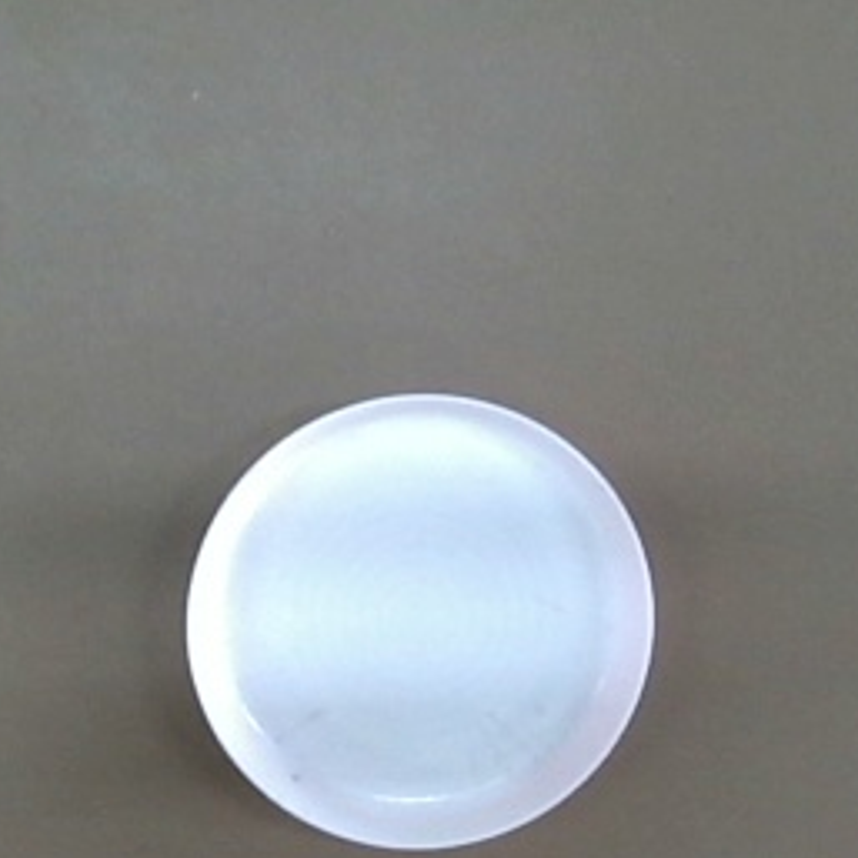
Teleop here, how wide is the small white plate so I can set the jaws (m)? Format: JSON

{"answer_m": 0.184}

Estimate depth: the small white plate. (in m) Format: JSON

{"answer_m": 0.528}

